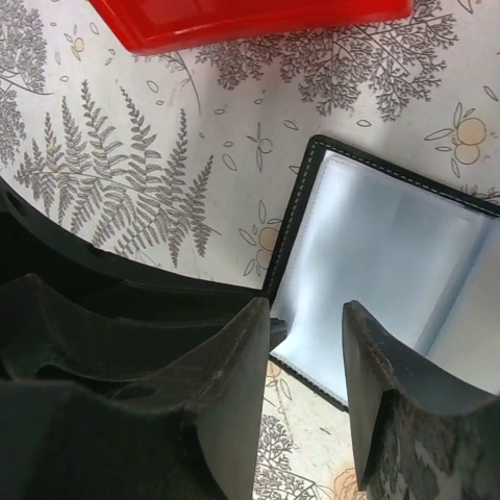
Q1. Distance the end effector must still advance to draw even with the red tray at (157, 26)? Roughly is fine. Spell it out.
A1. Four inches.

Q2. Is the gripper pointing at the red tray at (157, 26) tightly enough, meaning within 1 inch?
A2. Nope.

